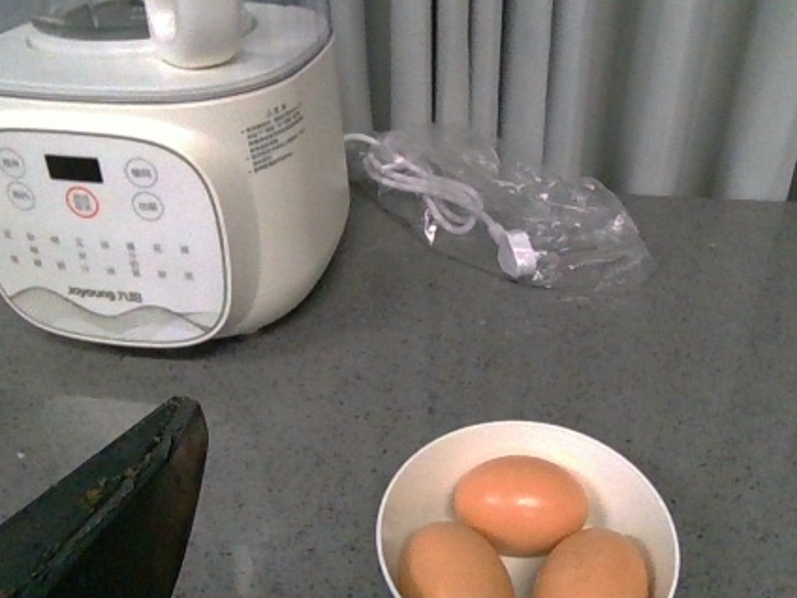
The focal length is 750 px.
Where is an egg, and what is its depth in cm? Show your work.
Location: (591, 597)
Edges: (532, 597), (649, 597)
Size in pixels = 649 − 532 = 117 px
Real size ≈ 4.4 cm
Depth = focal length × real size ÷ size in pixels = 750 × 4.4 ÷ 117 = 28.2 cm
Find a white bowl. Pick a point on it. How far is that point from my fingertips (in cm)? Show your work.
Where the fingertips would meet: pixel (494, 423), depth ≈ 10.0 cm
White bowl: pixel (628, 506), depth ≈ 32.0 cm
Forward = object depth − fingertip depth = 32.0 − 10.0 = 22.0 cm
Right of the fingertips ≈ 7.5 cm
Down from the fingertips ≈ 8.5 cm
Total distance = √(forward² + right² + down²) = √(22.0² + 7.5² + 8.5²) = 24.7 cm
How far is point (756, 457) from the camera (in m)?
0.393
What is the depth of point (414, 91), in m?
0.636
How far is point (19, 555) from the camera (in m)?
0.069
